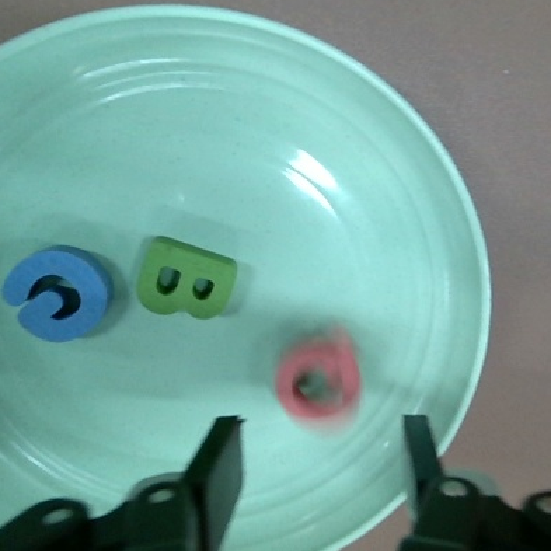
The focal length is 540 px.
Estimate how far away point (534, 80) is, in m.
0.202
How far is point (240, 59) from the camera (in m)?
0.169
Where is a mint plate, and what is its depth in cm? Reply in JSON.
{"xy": [445, 208], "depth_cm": 18.7}
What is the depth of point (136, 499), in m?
0.114
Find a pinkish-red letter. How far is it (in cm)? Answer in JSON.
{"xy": [317, 380], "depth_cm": 20.4}
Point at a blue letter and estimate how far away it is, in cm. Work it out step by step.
Location: (55, 293)
Endpoints: (18, 320), (102, 266)
Size in pixels = √((102 - 18)² + (320 - 266)²) = 100 px
Physical size ≈ 3.1 cm
Distance from the camera = focal length · physical size / size in pixels = 540 · 3.1 / 100 = 16.7 cm
